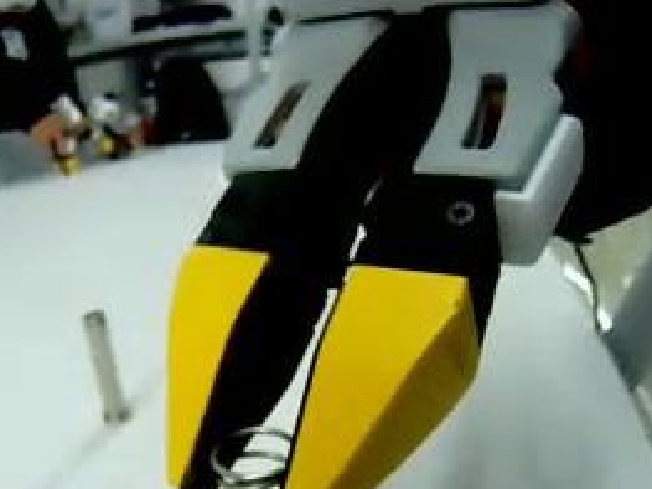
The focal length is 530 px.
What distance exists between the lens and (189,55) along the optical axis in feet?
7.526

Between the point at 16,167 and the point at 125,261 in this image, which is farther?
the point at 16,167

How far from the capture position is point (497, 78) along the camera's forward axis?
0.357 ft

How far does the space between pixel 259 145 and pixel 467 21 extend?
0.062 metres

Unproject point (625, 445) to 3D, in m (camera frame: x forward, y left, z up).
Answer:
(0.212, -0.149, -0.090)

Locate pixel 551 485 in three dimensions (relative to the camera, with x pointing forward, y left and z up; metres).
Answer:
(0.191, -0.099, -0.097)

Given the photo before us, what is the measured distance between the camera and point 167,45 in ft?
7.896

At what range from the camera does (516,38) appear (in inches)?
4.46

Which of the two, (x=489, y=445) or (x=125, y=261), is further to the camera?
(x=125, y=261)

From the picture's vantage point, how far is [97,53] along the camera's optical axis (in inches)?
90.27

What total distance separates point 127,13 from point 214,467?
278.8 centimetres

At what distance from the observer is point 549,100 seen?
3.90 inches

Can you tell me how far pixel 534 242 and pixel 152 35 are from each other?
244.4cm

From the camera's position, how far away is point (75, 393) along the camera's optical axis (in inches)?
10.32

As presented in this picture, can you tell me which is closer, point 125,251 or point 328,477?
point 328,477

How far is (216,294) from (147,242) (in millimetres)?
492

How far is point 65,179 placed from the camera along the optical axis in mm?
1159

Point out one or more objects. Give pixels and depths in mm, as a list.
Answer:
- bare pin (107, 366): 230 mm
